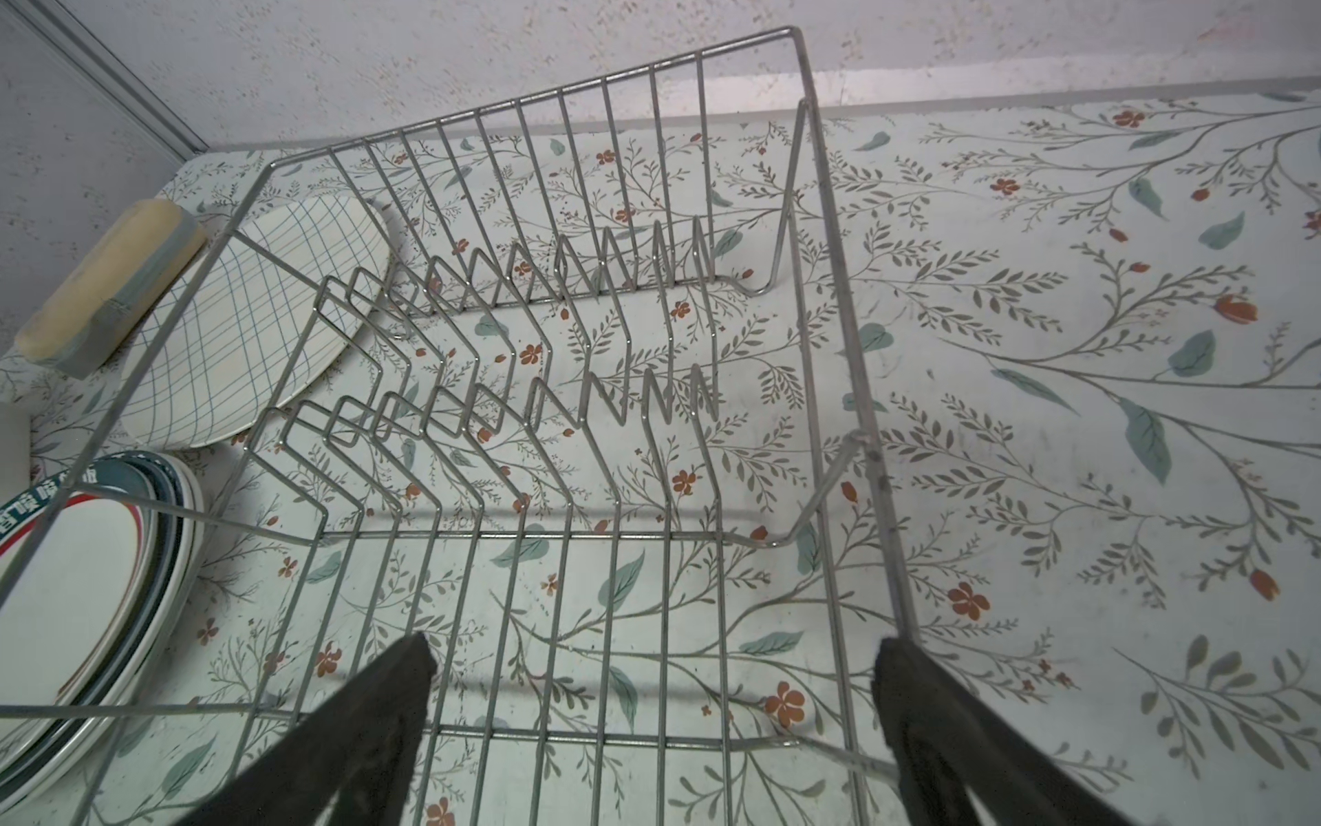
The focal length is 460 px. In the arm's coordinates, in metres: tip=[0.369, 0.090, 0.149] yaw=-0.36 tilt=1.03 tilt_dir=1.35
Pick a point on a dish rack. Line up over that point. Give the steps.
Dish rack: pixel (649, 273)
Going straight down, the gripper lands at: (721, 684)
Gap right in the picture ≈ -0.031 m
Gap up in the picture ≈ 0.241 m
Picture right, in the arm's axes = (cos(yaw), sin(yaw)) = (cos(-0.36), sin(-0.36)) = (0.936, -0.352)
Picture up, in the arm's axes = (-sin(yaw), cos(yaw)) = (0.352, 0.936)
Move = gap right * picture right + gap up * picture up = -0.031 * (0.936, -0.352) + 0.241 * (0.352, 0.936) = (0.056, 0.236) m
New position = tip + move = (0.369, 0.090) + (0.056, 0.236) = (0.425, 0.326) m
Length of the move = sqrt(0.056^2 + 0.236^2) = 0.243 m
Already lined up (within 0.02 m)? 0.243 >= 0.02, so no
